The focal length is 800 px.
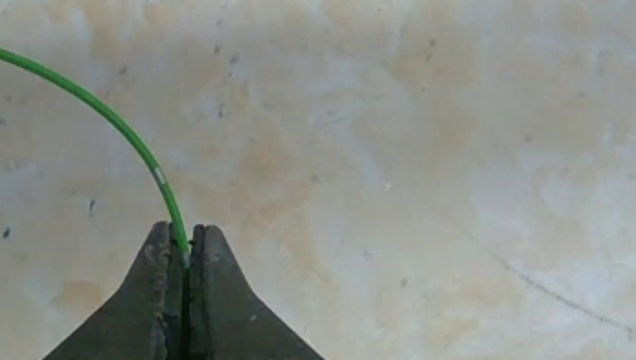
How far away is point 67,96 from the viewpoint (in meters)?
0.296

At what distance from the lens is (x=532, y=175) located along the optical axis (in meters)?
0.314

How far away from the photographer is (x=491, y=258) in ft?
1.018

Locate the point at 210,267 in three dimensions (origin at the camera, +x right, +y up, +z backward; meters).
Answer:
(-0.017, -0.013, -0.120)

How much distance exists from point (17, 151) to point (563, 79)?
0.211 m

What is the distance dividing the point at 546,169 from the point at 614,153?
26mm

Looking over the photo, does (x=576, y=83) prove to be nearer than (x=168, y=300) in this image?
No

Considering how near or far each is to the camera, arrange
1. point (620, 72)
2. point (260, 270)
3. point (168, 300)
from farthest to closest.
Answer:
point (620, 72)
point (260, 270)
point (168, 300)

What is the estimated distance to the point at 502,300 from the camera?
309 millimetres

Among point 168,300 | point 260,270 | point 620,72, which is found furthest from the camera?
point 620,72

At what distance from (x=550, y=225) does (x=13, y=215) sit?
20.2 cm

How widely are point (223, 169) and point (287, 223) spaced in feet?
0.103

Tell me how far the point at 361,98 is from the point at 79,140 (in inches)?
4.29

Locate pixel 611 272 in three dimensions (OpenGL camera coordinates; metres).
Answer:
(0.106, -0.034, -0.315)

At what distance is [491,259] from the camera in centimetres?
31.0

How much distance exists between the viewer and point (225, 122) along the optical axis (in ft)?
0.992

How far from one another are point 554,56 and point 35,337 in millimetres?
224

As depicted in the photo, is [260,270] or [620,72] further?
[620,72]

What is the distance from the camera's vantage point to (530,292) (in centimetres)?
31.1

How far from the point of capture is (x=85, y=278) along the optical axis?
0.292 metres

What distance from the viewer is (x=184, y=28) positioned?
0.303 meters

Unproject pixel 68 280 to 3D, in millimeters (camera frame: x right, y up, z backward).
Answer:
(-94, -38, -291)
